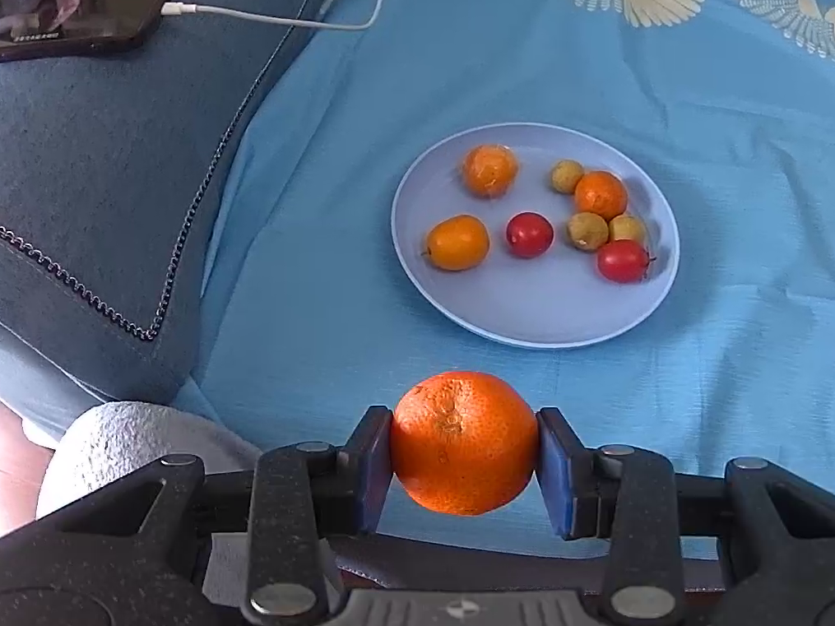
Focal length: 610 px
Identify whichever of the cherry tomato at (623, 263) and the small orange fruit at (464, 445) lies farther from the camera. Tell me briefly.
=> Farther: the cherry tomato
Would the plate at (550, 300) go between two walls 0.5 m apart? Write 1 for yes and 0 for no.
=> 1
